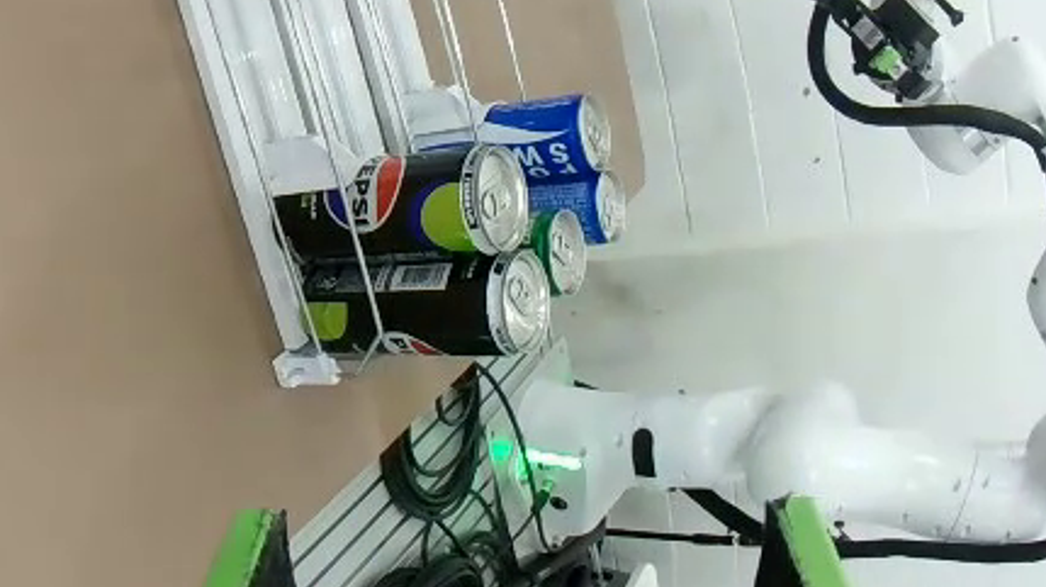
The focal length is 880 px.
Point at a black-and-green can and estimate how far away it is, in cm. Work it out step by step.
Location: (555, 230)
Endpoints: (550, 213), (571, 293)
Size in the image = sqrt((571 - 550)^2 + (293 - 213)^2) = 83 px
Actual size ≈ 5.0 cm
Distance from the camera = focal length * actual size / size in the image = 880 * 5.0 / 83 = 53.0 cm
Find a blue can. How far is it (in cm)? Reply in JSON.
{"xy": [594, 198], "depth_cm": 55.6}
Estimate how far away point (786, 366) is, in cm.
198.2
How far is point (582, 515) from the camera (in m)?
1.016
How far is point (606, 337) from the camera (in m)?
2.257
